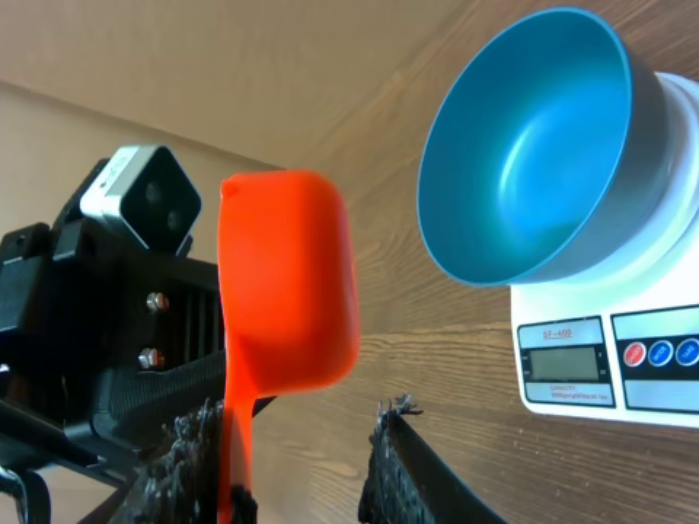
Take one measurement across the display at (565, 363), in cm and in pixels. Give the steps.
Real span ≈ 4.4 cm
Edge pixels: (532, 363), (596, 363)
Span in pixels = 596 - 532 = 64 px
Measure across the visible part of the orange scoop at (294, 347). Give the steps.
Real span ≈ 2.8 cm
Edge pixels: (226, 347), (358, 347)
Span in pixels = 358 - 226 = 132 px
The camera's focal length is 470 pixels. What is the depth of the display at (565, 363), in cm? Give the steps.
Distance from the camera = focal length × real span / span in pixels = 470 × 4.4 / 64 = 32.3 cm
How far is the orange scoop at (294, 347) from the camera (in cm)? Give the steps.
Distance from the camera = focal length × real span / span in pixels = 470 × 2.8 / 132 = 10.0 cm
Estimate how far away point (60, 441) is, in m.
0.134
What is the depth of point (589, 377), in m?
0.297
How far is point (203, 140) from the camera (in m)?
0.931
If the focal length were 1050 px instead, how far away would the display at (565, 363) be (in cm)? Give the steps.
Distance from the camera = focal length × real span / span in pixels = 1050 × 4.4 / 64 = 72.2 cm
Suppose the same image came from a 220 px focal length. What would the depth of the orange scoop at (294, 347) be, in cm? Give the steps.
Distance from the camera = focal length × real span / span in pixels = 220 × 2.8 / 132 = 4.7 cm
